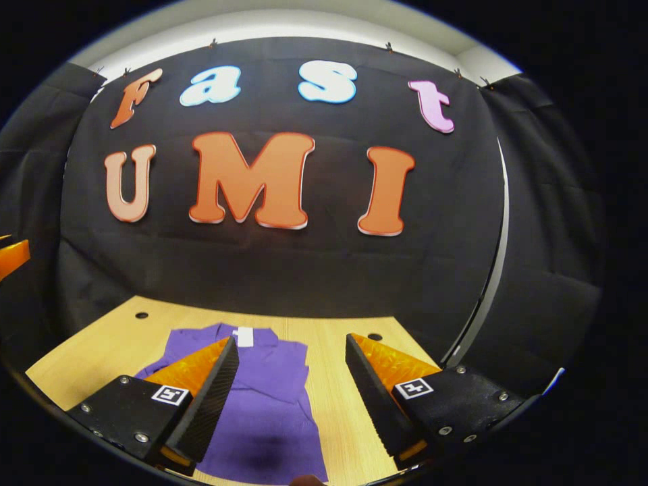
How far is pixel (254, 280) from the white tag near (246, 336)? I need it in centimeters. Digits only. 21
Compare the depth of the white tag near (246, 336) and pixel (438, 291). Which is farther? pixel (438, 291)
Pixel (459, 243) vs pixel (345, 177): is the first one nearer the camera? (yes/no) no
